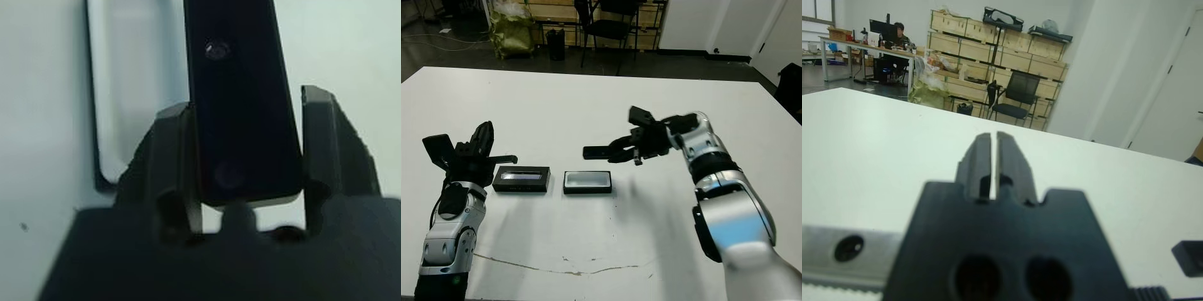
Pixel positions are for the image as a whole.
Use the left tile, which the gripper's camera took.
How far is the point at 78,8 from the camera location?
0.194 m

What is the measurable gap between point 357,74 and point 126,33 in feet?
0.399

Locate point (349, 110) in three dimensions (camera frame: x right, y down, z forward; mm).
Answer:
(78, -21, 189)

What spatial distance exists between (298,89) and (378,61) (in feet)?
0.166

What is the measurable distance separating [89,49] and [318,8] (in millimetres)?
124

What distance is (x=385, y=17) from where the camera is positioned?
0.659 ft

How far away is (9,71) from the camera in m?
0.187

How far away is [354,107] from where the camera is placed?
0.621ft

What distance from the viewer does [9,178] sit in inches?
7.00

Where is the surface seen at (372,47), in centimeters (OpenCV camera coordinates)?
(9.5, -5.7, 19.7)

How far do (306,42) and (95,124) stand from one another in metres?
0.116

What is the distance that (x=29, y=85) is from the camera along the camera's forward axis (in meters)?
0.186

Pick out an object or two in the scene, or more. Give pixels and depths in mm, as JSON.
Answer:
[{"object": "open box", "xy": [128, 66], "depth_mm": 185}]

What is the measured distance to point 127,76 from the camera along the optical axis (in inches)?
7.25

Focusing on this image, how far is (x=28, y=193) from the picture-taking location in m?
0.177
